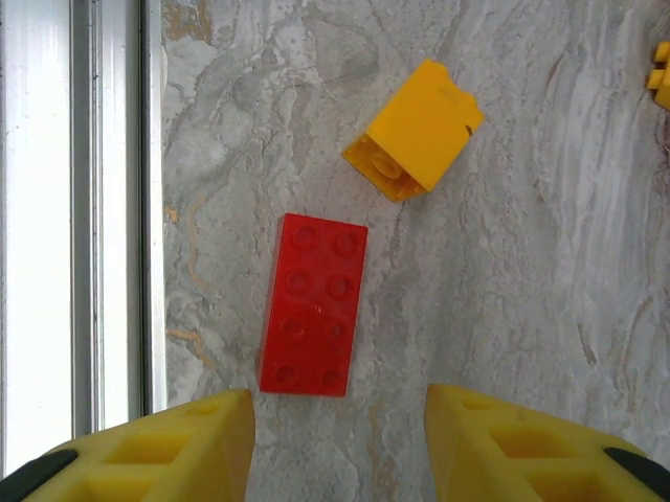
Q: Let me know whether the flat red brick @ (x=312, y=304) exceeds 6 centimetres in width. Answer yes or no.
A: no
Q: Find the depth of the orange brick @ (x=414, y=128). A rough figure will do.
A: 15 centimetres
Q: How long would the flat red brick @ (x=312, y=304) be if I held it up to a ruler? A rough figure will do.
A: 6 centimetres
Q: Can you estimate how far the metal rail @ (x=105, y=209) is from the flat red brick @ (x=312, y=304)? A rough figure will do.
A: 8 centimetres
